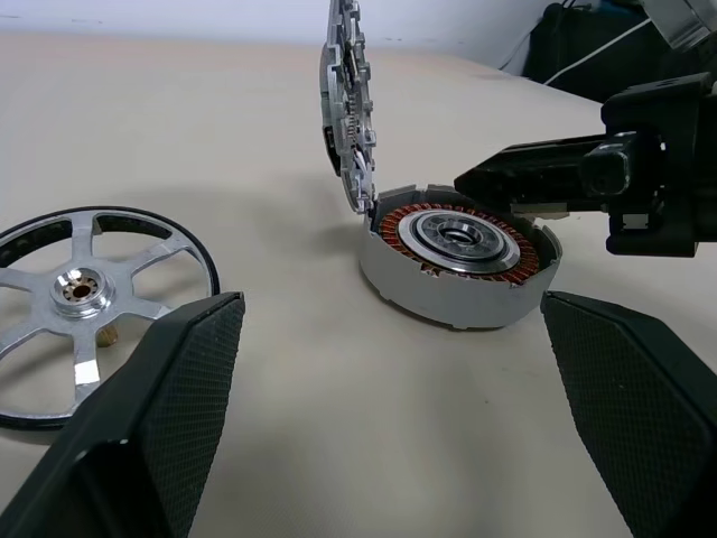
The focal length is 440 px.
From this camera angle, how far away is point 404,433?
0.462 feet

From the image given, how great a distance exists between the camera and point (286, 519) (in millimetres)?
111

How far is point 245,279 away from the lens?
0.194m

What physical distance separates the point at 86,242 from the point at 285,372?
0.262 feet

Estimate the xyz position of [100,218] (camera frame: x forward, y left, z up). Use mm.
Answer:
(156, 92, 20)

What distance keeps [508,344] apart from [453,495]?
78 mm

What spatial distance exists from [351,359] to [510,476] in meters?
0.066

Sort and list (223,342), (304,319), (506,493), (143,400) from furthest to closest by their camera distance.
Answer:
(304,319)
(506,493)
(223,342)
(143,400)

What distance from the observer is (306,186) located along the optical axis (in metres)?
0.276

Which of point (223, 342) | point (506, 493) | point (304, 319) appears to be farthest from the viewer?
point (304, 319)

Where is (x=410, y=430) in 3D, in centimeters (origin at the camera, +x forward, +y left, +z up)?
(14.1, -1.8, -5.2)

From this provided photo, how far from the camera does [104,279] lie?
13.4 cm

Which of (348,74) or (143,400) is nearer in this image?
(143,400)

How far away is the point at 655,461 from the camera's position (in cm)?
6.4

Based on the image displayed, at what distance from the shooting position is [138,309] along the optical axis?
0.135 m

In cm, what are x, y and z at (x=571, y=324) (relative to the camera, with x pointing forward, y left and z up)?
(9.1, -4.5, -1.1)

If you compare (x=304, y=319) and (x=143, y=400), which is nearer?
(x=143, y=400)

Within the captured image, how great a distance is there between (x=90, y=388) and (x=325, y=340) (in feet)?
0.266

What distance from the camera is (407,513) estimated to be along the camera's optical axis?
120mm

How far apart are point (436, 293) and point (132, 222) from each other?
0.387ft

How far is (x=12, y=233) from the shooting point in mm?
143

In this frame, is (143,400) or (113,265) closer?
(143,400)

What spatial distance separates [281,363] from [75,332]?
0.065m
